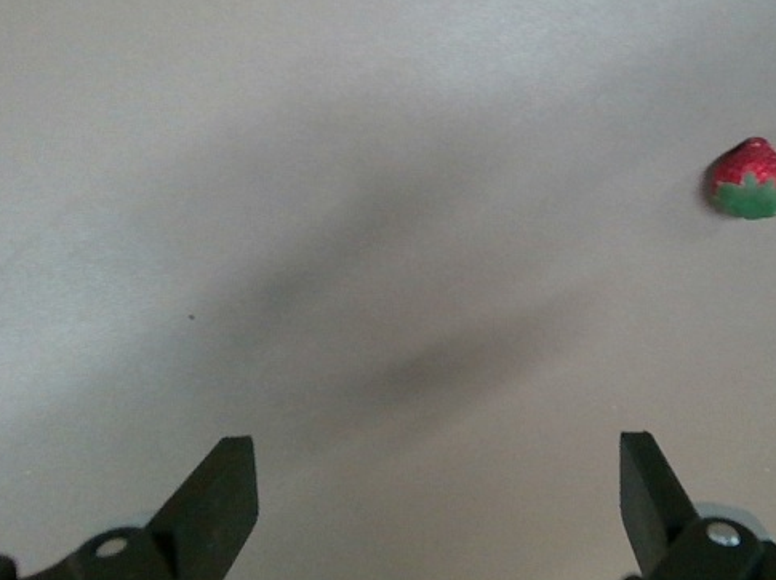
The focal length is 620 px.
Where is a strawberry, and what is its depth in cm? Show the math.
Pixel: (751, 173)
Endpoints: (748, 139), (748, 218)
Size in the image = 218 - 139 = 79 px
True size ≈ 3.5 cm
Depth = focal length * true size / size in the image = 620 * 3.5 / 79 = 27.5 cm
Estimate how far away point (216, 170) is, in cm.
27.1
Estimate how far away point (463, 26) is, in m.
0.265
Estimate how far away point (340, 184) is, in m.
0.276
